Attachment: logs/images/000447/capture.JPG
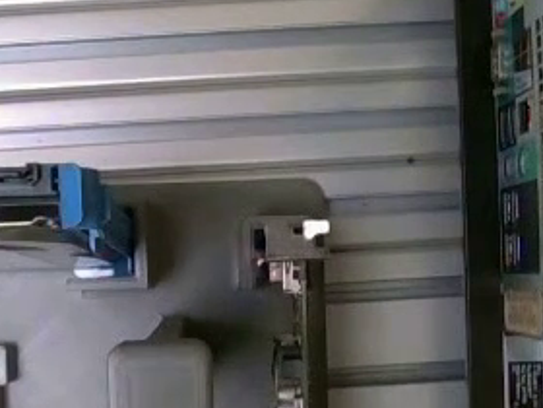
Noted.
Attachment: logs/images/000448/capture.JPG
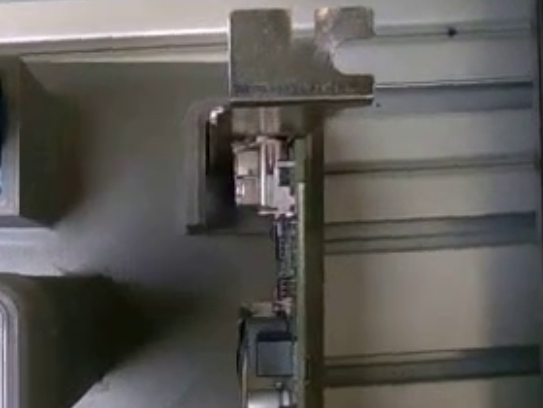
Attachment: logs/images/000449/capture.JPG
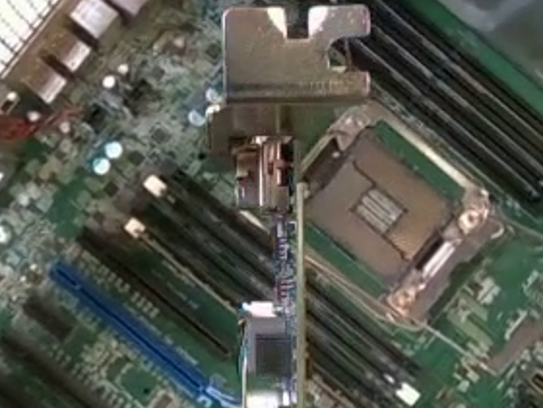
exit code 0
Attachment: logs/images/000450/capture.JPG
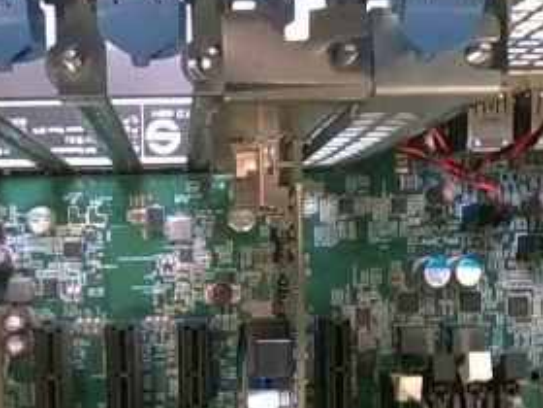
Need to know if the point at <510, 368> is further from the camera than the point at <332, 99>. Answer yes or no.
Yes
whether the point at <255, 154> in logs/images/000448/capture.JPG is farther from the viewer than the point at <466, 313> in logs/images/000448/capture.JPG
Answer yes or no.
No
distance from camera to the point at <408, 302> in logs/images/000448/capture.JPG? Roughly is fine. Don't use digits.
Twenty-three centimetres
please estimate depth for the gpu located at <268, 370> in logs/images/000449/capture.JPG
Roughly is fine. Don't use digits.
Fourteen centimetres
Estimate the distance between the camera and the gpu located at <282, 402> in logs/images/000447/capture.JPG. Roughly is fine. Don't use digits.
Twenty-eight centimetres
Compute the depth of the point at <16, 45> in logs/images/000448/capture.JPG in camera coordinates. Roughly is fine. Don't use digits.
Twenty-three centimetres
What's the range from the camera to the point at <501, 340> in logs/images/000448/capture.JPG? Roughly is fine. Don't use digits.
Twenty-three centimetres
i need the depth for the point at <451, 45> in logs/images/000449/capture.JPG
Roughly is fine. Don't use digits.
Thirty-six centimetres
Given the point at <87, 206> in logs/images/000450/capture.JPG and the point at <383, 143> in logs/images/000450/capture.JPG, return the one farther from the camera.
The point at <87, 206> in logs/images/000450/capture.JPG
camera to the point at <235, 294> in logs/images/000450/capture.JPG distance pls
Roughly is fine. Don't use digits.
Twenty-two centimetres
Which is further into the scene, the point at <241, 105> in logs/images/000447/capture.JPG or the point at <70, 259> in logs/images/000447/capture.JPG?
The point at <241, 105> in logs/images/000447/capture.JPG
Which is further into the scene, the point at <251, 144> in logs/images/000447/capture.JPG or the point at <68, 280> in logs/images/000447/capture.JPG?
The point at <251, 144> in logs/images/000447/capture.JPG
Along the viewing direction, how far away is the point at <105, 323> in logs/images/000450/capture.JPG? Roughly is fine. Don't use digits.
Twenty-two centimetres
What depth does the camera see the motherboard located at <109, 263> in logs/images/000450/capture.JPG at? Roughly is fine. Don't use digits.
Twenty-two centimetres
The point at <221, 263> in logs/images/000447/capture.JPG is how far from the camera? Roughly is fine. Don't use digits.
Thirty-five centimetres
